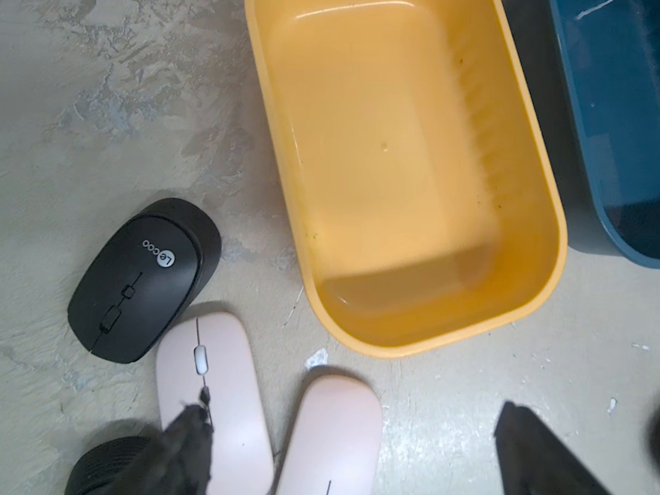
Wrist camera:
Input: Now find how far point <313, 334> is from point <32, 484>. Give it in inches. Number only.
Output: 6.9
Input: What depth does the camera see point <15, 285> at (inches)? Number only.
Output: 10.4
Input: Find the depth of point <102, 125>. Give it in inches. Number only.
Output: 10.8
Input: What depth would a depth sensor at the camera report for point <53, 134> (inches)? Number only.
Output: 10.7
